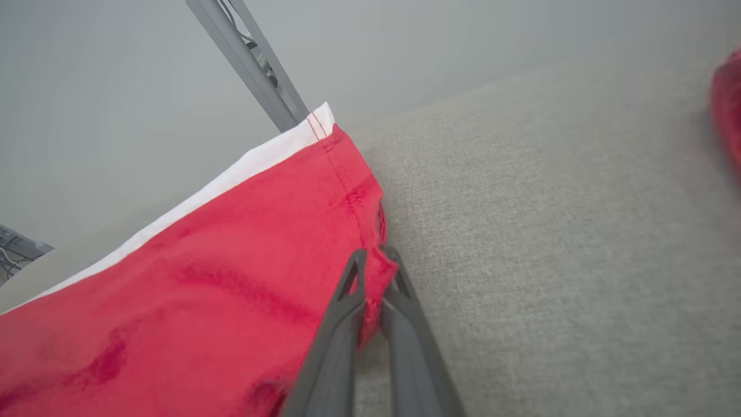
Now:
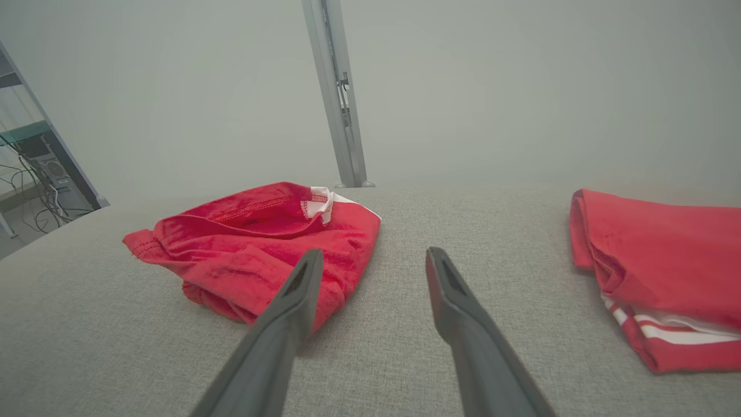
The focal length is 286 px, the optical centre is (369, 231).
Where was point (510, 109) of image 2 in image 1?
out of view
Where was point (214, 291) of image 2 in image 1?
moved
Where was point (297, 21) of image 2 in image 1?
out of view
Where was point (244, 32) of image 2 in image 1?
out of view
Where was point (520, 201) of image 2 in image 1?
[644, 75]
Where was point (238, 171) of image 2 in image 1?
[176, 148]
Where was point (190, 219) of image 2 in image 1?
moved
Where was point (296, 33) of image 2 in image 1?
out of view
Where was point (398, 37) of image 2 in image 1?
out of view
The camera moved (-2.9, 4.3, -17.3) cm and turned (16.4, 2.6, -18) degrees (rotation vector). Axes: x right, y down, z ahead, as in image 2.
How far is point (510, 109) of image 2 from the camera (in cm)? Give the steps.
Match in image 1: out of view, so can't triangulate
Depth by eye ≈ 58.3 cm
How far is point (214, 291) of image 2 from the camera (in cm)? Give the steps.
Match in image 1: it moved, so can't triangulate
Depth by eye ≈ 18.7 cm
